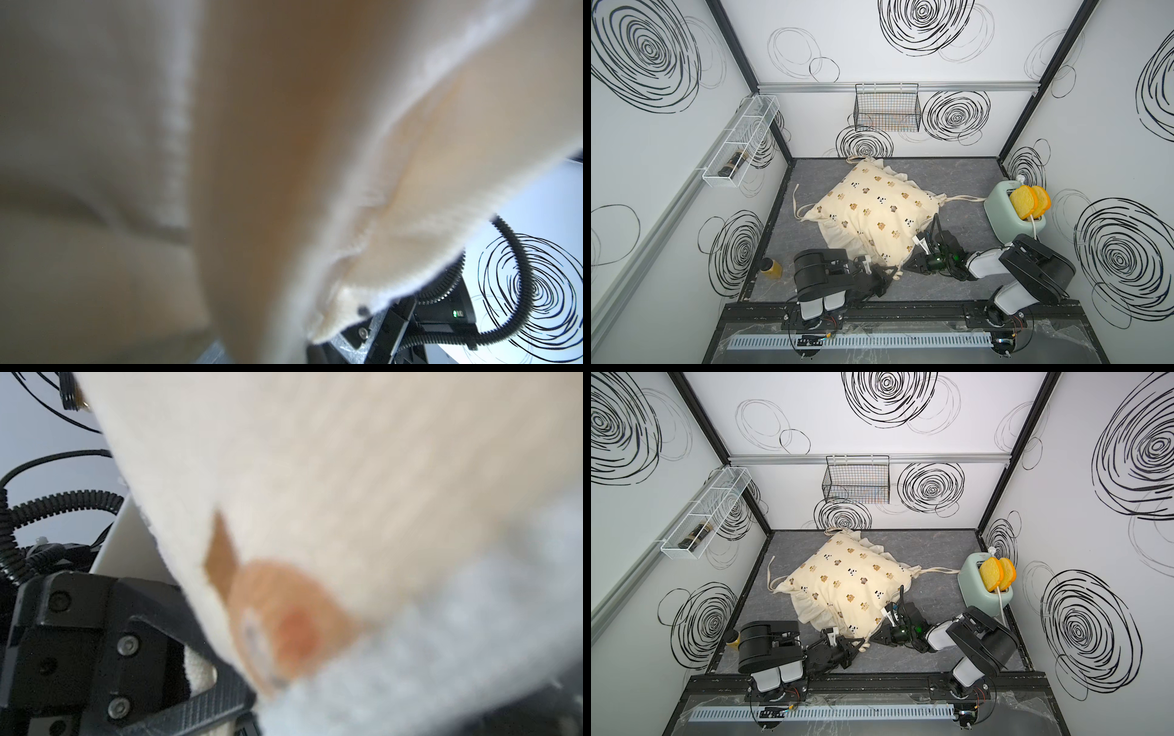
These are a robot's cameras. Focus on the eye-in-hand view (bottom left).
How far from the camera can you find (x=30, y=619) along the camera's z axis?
0.498 ft

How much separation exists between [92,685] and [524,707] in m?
0.145

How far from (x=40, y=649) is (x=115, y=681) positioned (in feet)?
0.096

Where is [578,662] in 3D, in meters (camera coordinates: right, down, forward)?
(0.052, 0.018, 0.066)

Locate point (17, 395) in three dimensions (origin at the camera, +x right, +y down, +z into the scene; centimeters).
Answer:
(-37.7, -20.7, 55.5)

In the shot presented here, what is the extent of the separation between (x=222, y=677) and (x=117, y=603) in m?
0.058

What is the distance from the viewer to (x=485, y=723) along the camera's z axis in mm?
86

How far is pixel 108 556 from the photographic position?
0.157 metres

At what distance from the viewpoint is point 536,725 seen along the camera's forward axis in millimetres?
75

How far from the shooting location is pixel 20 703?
0.474 feet

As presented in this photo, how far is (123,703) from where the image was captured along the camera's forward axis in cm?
14.5

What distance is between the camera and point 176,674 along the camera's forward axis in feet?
0.504

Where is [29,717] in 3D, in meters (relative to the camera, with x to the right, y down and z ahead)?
(-0.094, 0.055, 0.148)

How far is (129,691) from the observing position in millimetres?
146

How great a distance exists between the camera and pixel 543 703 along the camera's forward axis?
0.073 meters
